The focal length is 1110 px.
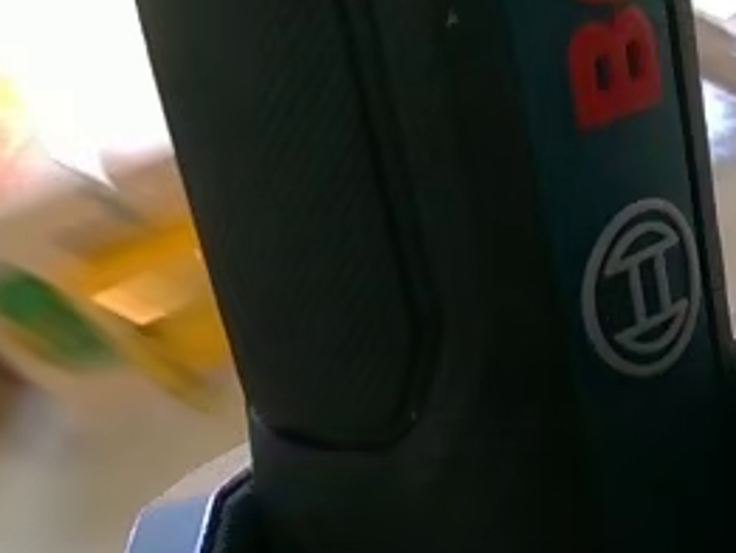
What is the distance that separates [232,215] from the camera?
6.7 cm

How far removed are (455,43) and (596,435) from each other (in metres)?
0.025

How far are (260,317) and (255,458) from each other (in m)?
0.014

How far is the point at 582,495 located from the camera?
67mm

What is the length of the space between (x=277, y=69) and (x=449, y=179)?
1.1cm

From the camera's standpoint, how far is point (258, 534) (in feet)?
0.259

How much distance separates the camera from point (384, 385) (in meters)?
0.066

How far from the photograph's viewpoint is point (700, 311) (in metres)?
0.070

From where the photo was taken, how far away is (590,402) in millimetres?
66

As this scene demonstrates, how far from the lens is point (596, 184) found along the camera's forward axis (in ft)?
0.207

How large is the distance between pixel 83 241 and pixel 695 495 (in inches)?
15.03

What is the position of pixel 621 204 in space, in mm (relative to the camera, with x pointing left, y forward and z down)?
(-15, 64, -4)

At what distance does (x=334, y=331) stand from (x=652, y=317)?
0.020m

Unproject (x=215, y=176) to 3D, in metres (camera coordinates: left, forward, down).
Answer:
(0.009, 0.067, -0.006)

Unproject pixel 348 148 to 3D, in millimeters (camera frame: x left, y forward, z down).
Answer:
(1, 61, -7)

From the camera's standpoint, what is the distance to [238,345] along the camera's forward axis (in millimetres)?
74

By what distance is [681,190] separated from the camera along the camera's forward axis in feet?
0.218

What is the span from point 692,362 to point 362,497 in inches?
0.90
